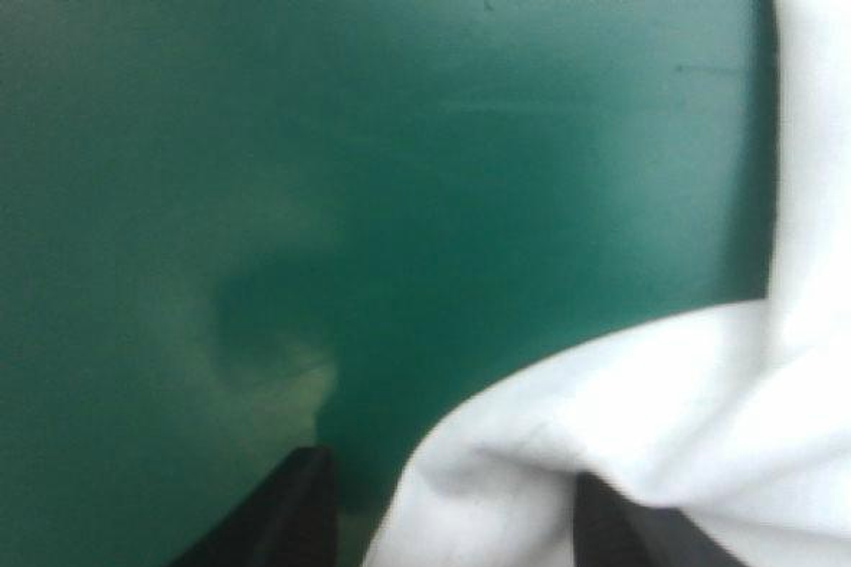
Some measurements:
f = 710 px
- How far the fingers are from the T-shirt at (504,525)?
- 1.0 centimetres.
